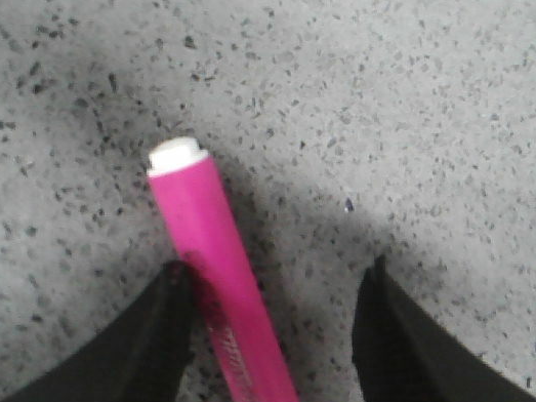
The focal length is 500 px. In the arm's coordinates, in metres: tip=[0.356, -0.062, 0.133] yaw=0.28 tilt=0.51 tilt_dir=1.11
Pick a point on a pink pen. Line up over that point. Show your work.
Pink pen: pixel (218, 262)
Spot straight below the gripper: (262, 294)
Offset right in the picture ≈ -0.011 m
Offset up in the picture ≈ 0.009 m
Picture right, in the arm's axes = (cos(yaw), sin(yaw)) = (cos(0.28), sin(0.28)) = (0.961, 0.276)
Picture up, in the arm's axes = (-sin(yaw), cos(yaw)) = (-0.276, 0.961)
Move = offset right · picture right + offset up · picture up = -0.011 · (0.961, 0.276) + 0.009 · (-0.276, 0.961) = (-0.013, 0.006) m
New position = tip + move = (0.356, -0.062) + (-0.013, 0.006) = (0.343, -0.056) m
Length of the move = √((-0.013)² + 0.006²) = 0.014 m
Lined up before moving (within 0.02 m)? 0.014 < 0.02, so yes
